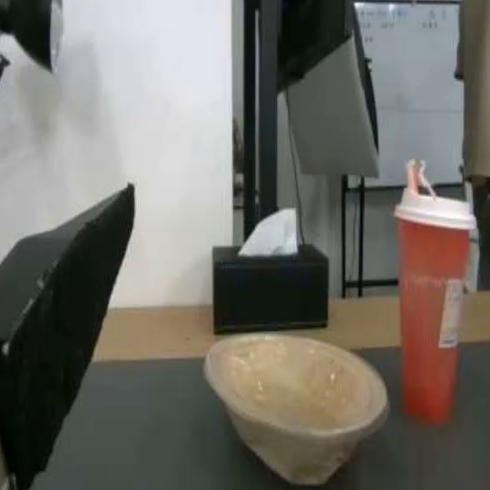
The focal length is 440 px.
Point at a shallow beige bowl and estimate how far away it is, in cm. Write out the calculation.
Location: (304, 398)
Opposite edges: (243, 440), (336, 347)
Span in the image = √((336 − 243)² + (440 − 347)²) = 132 px
True span ≈ 13.7 cm
Depth = focal length × true span ÷ span in the image = 440 × 13.7 ÷ 132 = 45.7 cm
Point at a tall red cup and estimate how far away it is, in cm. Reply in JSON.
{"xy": [437, 224], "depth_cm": 47.2}
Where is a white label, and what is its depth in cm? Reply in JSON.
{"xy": [449, 335], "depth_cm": 49.4}
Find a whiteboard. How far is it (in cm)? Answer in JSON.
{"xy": [410, 35], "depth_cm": 280.0}
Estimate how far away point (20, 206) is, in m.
0.837
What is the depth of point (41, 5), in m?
0.655
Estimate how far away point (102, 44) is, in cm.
83.8
